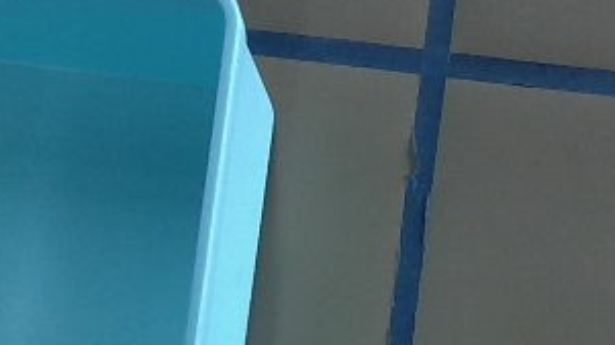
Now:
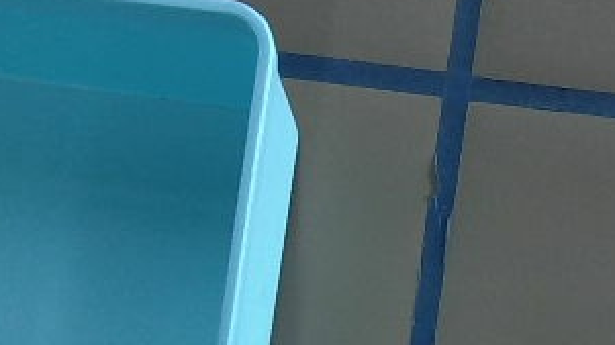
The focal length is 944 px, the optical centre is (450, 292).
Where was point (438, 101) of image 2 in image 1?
[415, 78]
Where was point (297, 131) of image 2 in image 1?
[272, 111]
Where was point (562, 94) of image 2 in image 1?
[542, 71]
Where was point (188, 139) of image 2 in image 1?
[162, 120]
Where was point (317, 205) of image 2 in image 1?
[294, 186]
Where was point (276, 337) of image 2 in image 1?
[254, 321]
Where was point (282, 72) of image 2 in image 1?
[255, 49]
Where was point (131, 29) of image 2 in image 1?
[97, 7]
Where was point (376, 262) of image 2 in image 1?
[355, 243]
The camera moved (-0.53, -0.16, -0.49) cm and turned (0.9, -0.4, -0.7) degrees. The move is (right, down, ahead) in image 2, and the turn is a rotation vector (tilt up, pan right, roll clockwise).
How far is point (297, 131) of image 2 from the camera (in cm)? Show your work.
Match in image 1: (272, 111)
Lens distortion: small
With the camera's turn undone = (272, 111) rotated by (-0.9, 0.4, 0.7) degrees = (281, 124)
Shift in x = 281 − 297 = -16 px
Pixels from centre = 281 − 450 = -169 px
Depth = (focal length × move right − pixels from centre × move ahead) ÷ shift = (944 × (-0.53) − (-169) × (-0.49)) ÷ (-16) = (-500.32 − 82.81) ÷ (-16) = -583.13 ÷ (-16) = 36.4 cm
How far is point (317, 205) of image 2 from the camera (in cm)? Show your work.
Match in image 1: (294, 186)
Lens distortion: small
With the camera's turn undone = (294, 186) rotated by (-0.9, 0.4, 0.7) degrees = (302, 199)
Shift in x = 302 − 317 = -15 px
Pixels from centre = 302 − 450 = -148 px
Depth = (focal length × move right − pixels from centre × move ahead) ÷ shift = (944 × (-0.53) − (-148) × (-0.49)) ÷ (-15) = (-500.32 − 72.52) ÷ (-15) = -572.84 ÷ (-15) = 38.2 cm
